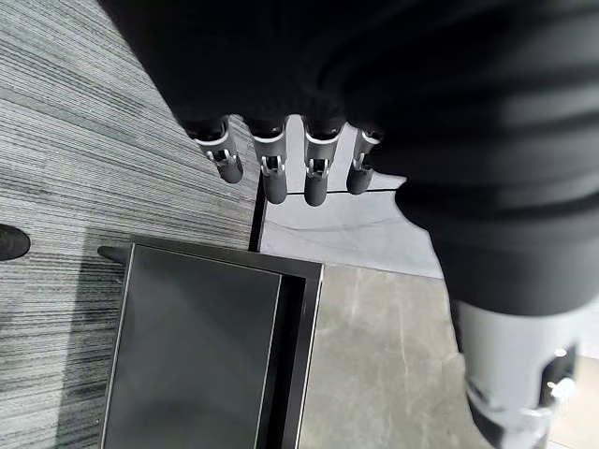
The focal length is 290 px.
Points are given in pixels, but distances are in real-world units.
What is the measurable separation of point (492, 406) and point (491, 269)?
53 mm

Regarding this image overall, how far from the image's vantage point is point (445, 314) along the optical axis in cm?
21.3

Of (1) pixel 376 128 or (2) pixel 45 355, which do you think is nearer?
(1) pixel 376 128

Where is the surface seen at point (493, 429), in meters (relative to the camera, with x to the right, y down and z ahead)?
(0.059, 0.059, 0.092)

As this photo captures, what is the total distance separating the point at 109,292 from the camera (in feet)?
2.223

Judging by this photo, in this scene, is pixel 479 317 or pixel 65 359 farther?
pixel 65 359

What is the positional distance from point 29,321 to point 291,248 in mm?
594

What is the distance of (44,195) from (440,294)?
70.9 centimetres

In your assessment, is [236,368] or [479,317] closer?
[479,317]

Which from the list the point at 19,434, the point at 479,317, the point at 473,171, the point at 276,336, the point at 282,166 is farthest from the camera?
the point at 19,434

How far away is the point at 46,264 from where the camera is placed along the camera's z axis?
583 millimetres

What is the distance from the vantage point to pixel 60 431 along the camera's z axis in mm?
645

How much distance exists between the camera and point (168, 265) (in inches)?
17.44

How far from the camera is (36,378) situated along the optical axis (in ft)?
1.960

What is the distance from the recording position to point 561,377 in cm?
7.6

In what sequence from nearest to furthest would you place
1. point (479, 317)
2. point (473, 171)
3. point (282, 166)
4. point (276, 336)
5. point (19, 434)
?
point (473, 171)
point (479, 317)
point (282, 166)
point (276, 336)
point (19, 434)

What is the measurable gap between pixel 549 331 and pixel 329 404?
0.236 meters

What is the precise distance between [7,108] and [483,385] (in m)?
0.763

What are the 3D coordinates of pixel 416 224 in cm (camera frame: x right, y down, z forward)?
(2.8, -0.4, 7.4)

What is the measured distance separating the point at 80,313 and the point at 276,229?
51.4cm

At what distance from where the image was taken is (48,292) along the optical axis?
23.35 inches

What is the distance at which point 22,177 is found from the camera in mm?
538

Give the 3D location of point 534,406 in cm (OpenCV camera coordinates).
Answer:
(6.4, 4.7, 8.2)
